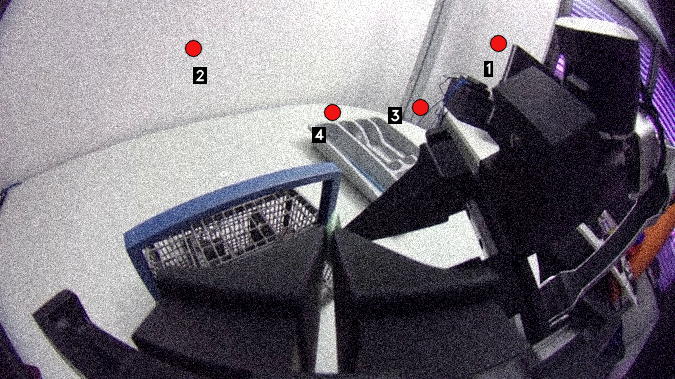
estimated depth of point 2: 504 mm
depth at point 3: 1392 mm
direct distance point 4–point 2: 533 mm
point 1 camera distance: 1445 mm
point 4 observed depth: 865 mm
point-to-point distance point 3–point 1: 1124 mm
